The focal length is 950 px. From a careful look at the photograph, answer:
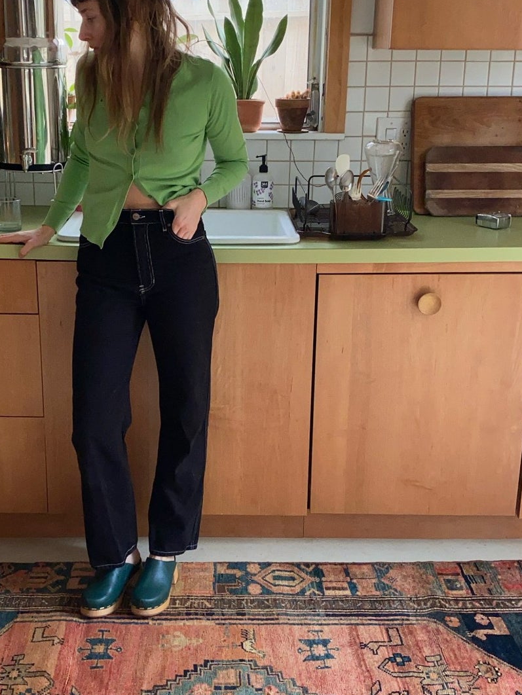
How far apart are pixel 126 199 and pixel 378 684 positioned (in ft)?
3.93

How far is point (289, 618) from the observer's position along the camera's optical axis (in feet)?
7.55

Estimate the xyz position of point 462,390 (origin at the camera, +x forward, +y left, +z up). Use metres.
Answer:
(2.50, -0.52, -0.11)

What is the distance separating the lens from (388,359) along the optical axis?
2.47m

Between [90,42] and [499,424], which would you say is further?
[499,424]

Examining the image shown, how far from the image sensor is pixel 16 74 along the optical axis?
2.47 metres

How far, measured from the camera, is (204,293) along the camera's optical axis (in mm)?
2158

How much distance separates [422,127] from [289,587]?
1385 millimetres

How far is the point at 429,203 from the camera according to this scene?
9.23 ft

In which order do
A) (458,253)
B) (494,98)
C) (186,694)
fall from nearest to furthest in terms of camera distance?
(186,694), (458,253), (494,98)

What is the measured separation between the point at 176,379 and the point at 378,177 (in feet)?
2.91

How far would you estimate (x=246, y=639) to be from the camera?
2.21 m

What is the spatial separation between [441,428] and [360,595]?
1.60 ft

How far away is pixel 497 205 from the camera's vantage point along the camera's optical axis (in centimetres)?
282

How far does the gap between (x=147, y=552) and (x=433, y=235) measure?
1148 mm

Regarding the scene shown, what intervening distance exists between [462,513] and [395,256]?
749mm

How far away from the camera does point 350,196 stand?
2.43 meters

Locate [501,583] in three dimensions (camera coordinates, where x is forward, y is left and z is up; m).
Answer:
(2.50, -0.62, -0.61)

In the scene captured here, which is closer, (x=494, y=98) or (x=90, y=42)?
(x=90, y=42)

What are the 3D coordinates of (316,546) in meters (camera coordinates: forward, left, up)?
(2.65, -0.15, -0.56)

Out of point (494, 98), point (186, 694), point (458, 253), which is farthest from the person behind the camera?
point (494, 98)

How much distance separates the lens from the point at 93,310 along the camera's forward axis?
2.14m
